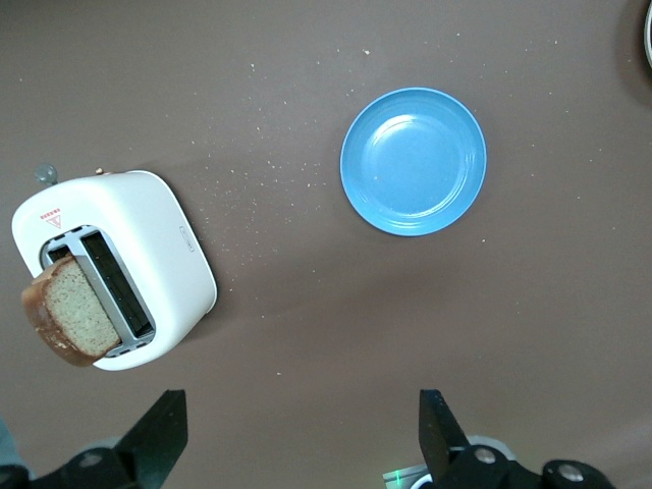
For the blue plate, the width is 7.7 in.
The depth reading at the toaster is 16.7 in.
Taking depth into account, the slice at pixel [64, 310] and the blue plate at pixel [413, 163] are 17.7 in apart.
